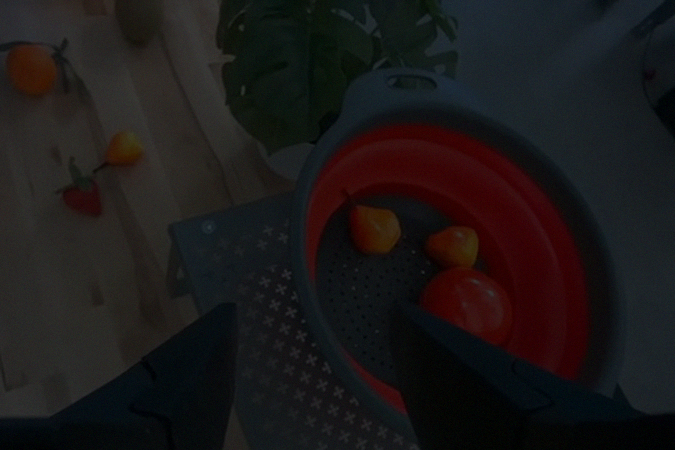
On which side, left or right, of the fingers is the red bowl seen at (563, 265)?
right
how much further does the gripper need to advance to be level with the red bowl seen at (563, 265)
6.5in
